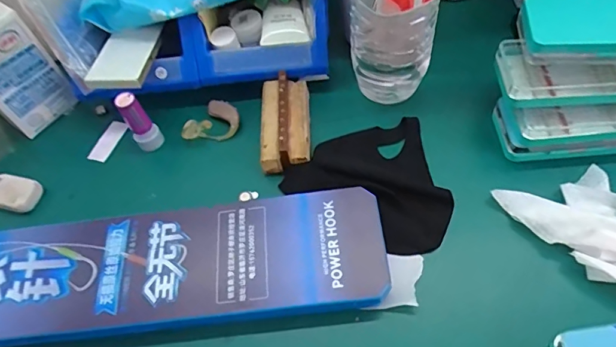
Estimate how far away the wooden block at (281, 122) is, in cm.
39.6
